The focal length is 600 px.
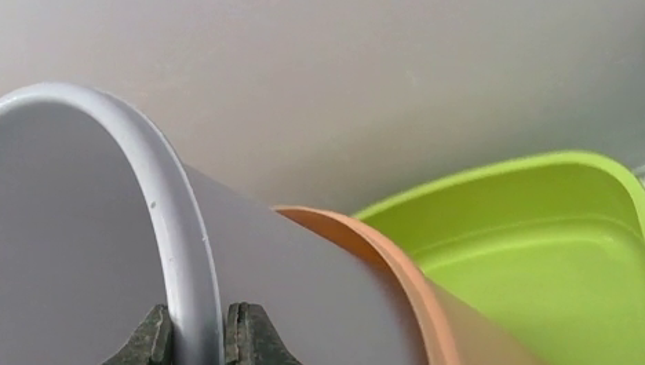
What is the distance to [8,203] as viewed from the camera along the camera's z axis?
240mm

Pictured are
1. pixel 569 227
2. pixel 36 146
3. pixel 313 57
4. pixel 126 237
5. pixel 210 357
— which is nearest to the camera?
pixel 210 357

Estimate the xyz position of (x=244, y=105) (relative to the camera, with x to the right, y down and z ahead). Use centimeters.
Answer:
(-6.3, -6.0, 47.7)

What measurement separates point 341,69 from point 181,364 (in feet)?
1.13

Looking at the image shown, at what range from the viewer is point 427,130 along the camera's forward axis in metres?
0.48

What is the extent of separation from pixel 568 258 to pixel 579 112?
0.11 meters

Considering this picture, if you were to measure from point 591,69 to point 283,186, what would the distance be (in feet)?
0.86

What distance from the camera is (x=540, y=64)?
0.42 m

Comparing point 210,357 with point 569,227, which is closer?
point 210,357

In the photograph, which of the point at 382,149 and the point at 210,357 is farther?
the point at 382,149

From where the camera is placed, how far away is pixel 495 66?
1.403ft

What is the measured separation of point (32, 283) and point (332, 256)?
0.448 feet

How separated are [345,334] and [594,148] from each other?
345 mm

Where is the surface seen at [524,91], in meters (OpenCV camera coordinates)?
(0.137, -0.061, 0.445)

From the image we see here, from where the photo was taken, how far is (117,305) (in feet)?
0.86

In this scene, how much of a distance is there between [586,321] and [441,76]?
20.7 centimetres

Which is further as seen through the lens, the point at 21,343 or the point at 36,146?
the point at 21,343

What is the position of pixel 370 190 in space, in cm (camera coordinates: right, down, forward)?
(4.1, 0.9, 55.4)

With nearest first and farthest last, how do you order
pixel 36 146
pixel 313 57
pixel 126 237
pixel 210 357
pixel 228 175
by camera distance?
pixel 210 357, pixel 36 146, pixel 126 237, pixel 313 57, pixel 228 175

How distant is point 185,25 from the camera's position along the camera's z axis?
41.4 centimetres

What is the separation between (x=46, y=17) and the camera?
0.41m

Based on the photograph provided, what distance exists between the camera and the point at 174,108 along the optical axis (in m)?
0.48

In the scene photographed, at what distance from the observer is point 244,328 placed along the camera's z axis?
0.378 ft
